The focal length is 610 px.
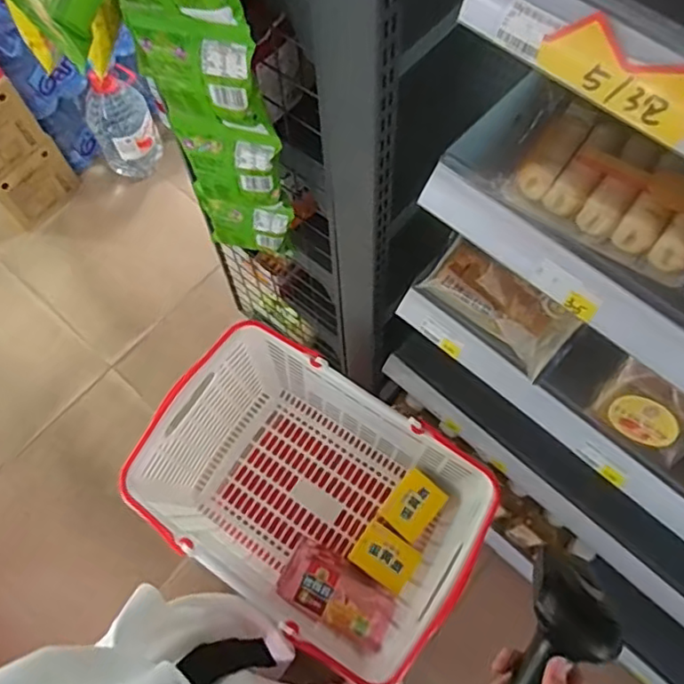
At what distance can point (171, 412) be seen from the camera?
83.4 cm

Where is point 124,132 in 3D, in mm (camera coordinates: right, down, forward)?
(-579, -557, 1585)

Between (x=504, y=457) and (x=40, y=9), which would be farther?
(x=504, y=457)

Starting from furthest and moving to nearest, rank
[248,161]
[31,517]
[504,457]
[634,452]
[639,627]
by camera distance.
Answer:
[31,517], [639,627], [504,457], [634,452], [248,161]

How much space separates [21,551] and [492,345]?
1.164 metres

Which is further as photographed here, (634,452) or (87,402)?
(87,402)

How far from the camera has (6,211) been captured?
1.539m

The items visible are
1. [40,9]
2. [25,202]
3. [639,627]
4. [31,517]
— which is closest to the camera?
[40,9]

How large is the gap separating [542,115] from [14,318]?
140.7cm

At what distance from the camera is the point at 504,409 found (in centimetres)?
112.9

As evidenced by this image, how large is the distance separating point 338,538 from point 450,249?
49.6cm

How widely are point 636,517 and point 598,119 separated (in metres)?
0.761

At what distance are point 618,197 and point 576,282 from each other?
7.6cm

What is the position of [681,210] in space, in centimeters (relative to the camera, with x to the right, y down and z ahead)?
(26.4, -10.2, 48.3)

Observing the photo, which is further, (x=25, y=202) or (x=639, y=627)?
(x=25, y=202)

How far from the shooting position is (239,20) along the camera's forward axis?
47.1 cm

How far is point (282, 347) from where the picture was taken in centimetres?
87.2

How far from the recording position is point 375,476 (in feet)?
3.244

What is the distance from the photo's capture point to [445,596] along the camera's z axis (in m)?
0.763

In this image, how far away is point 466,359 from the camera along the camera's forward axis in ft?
2.525

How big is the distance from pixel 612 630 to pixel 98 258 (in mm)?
1455

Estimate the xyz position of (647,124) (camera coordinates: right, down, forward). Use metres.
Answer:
(0.178, -0.127, 0.361)

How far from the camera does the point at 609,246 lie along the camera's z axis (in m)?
0.510
